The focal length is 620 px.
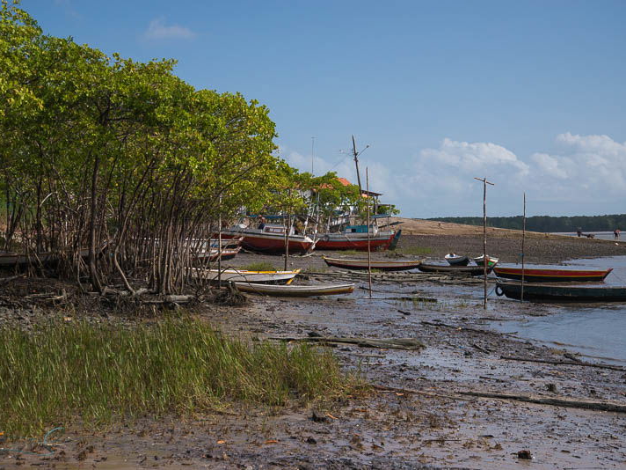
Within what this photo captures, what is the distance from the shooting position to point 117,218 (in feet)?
64.9

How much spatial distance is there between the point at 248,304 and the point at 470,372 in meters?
9.41

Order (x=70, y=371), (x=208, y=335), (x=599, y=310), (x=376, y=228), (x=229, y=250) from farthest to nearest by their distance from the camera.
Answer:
1. (x=376, y=228)
2. (x=229, y=250)
3. (x=599, y=310)
4. (x=208, y=335)
5. (x=70, y=371)

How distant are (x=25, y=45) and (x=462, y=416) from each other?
12.3 m

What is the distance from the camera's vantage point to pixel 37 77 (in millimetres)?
14125

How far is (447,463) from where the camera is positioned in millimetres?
6071

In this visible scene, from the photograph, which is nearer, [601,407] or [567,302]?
[601,407]

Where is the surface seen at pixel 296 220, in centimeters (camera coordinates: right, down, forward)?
(-172, -153, 6508)

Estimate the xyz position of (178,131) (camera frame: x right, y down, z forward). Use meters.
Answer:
(-3.19, -2.44, 14.58)

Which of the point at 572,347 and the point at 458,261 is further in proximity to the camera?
the point at 458,261

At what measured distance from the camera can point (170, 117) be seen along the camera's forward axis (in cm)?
1418

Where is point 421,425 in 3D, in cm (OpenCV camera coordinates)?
(129, 227, 732)

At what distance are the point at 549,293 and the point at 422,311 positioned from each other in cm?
788

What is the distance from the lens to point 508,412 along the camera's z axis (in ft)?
27.0

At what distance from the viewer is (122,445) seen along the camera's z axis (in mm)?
6279

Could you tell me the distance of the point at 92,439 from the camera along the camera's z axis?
6.41 m

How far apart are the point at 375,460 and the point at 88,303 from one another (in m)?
11.2

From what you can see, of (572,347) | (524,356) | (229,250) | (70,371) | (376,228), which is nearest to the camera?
(70,371)

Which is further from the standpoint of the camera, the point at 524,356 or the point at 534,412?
the point at 524,356

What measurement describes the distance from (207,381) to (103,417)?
173cm

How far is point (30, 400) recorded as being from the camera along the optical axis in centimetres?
695

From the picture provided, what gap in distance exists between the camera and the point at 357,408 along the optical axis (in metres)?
7.85

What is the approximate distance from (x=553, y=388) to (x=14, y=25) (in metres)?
13.1
